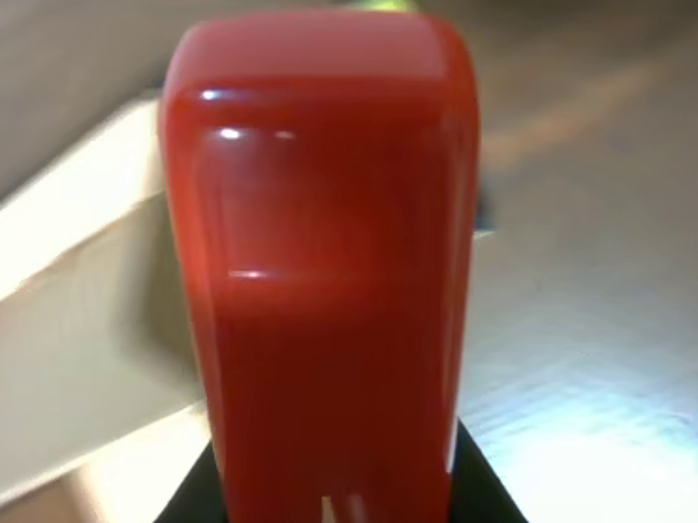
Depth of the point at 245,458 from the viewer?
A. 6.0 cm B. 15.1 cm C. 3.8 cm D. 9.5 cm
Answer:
A
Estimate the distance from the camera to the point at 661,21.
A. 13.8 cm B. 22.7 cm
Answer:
B
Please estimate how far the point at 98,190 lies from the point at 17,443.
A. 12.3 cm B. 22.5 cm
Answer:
A
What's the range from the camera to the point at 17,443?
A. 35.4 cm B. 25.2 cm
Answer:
B
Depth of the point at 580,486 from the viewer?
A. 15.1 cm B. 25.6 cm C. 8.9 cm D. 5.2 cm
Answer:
B
